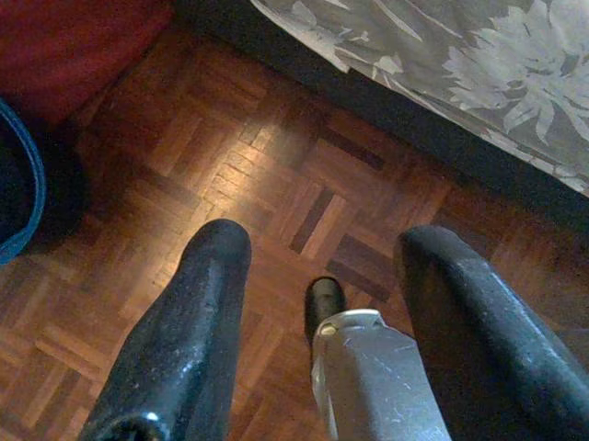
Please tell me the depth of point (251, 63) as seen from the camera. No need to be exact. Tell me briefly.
Measured from the camera, point (251, 63) is 665 millimeters away.

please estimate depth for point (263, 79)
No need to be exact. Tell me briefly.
The camera is separated from point (263, 79) by 663 millimeters.

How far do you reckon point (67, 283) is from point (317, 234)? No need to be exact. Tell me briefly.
Point (67, 283) and point (317, 234) are 463 millimeters apart.

